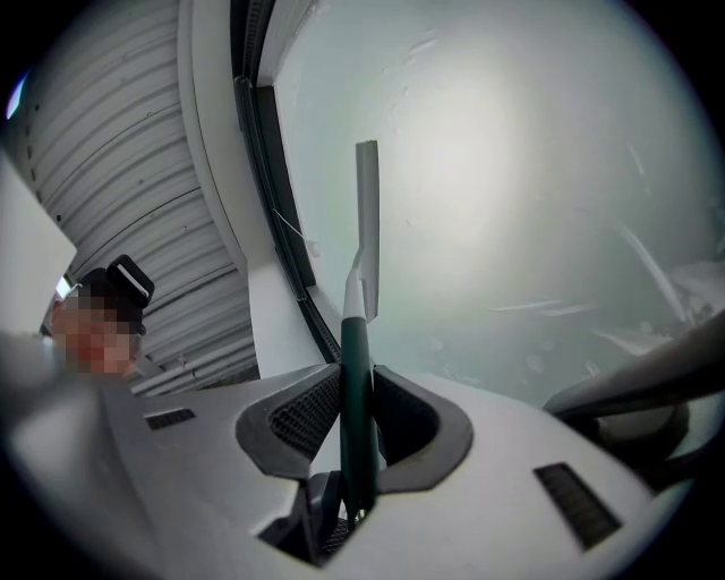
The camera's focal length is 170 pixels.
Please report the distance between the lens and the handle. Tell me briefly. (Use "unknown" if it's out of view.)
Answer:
The handle has a depth from the camera of 99 mm.
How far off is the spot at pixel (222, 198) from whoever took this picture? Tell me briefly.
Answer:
In camera coordinates, the spot at pixel (222, 198) has a depth of 909 mm.
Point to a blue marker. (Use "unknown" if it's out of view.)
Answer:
unknown
